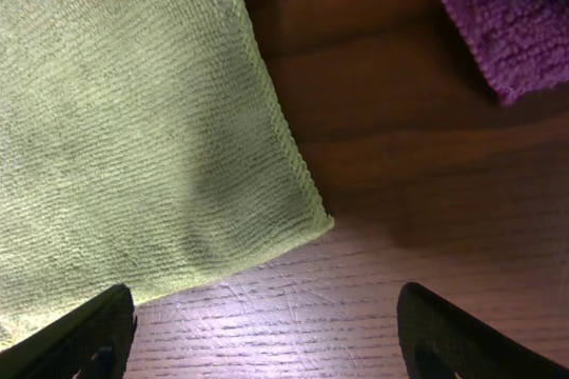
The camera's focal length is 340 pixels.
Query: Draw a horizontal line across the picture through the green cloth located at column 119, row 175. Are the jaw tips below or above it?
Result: Below.
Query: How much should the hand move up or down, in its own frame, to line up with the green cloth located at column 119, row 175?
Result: Up by 0.023 metres.
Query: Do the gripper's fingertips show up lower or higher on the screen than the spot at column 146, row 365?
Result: Higher.
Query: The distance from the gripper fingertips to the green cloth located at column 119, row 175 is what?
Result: 0.072 metres.
